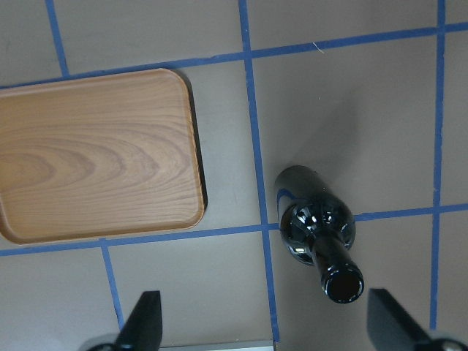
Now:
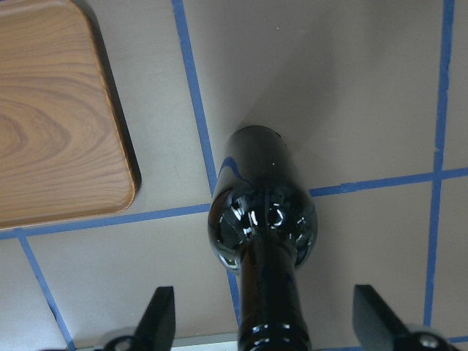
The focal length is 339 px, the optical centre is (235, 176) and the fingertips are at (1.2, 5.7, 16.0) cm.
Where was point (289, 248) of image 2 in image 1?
[340, 238]
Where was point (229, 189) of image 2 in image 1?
[293, 205]
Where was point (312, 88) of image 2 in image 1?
[342, 140]
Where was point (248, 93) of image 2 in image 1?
[295, 142]
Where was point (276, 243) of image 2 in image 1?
[332, 235]
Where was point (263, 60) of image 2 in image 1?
[307, 119]
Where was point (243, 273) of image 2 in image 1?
[313, 253]
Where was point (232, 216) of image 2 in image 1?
[298, 221]
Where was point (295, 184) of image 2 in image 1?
[339, 200]
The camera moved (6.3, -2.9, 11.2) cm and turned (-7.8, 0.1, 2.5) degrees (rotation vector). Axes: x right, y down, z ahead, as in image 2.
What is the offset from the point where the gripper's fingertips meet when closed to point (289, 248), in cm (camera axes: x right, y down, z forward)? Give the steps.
Same point in image 1: (340, 238)
Lens distortion: small
Without the rotation = (340, 238) rotated by (7.8, -0.1, -2.5) degrees = (339, 187)
Disparity in y = 187 - 248 = -61 px
Pixels from centre = 187 - 176 = 11 px
Depth = (focal length * move down - pixels from centre * move ahead) / disparity = (339 * (-2.9) - 11 * 11.2) / (-61) = (-983.1 - 123.2) / (-61) = -1106.3 / (-61) = 18.1 cm
Right of the camera = (x - centre x) * depth / focal length = (289 - 235) * 18.1 / 339 = 2.9 cm
Down from the camera = (y - centre y) * depth / focal length = (248 - 176) * 18.1 / 339 = 3.8 cm
From the fingertips = (right, down, depth) - fingertips = (2.9, 3.8, 18.1) - (1.2, 5.7, 16.0) = (1.7, -1.9, 2.1) cm
Between the fingers? no
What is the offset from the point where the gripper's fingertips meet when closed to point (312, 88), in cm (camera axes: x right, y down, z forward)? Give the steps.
Same point in image 1: (342, 140)
Lens distortion: small
Without the rotation = (342, 140) rotated by (7.8, -0.1, -2.5) degrees = (341, 88)
Disparity in x = 341 - 312 = 29 px
Pixels from centre = 341 - 235 = 106 px
Depth = (focal length * move right - pixels from centre * move ahead) / disparity = (339 * 6.3 - 106 * 11.2) / 29 = (2135.7 - 1187.2) / 29 = 948.5 / 29 = 32.7 cm
Right of the camera = (x - centre x) * depth / focal length = (312 - 235) * 32.7 / 339 = 7.4 cm
Down from the camera = (y - centre y) * depth / focal length = (88 - 176) * 32.7 / 339 = -8.5 cm
From the fingertips = (right, down, depth) - fingertips = (7.4, -8.5, 32.7) - (1.2, 5.7, 16.0) = (6.2, -14.2, 16.7) cm
Between the fingers? no
